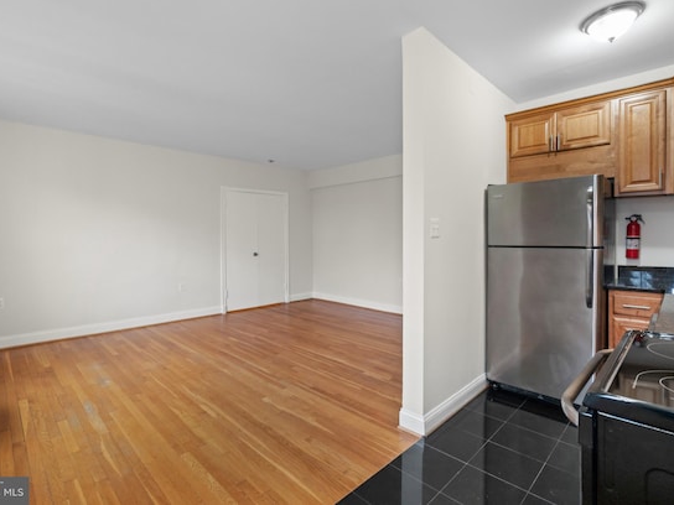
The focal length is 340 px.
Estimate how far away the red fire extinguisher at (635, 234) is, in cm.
265.0
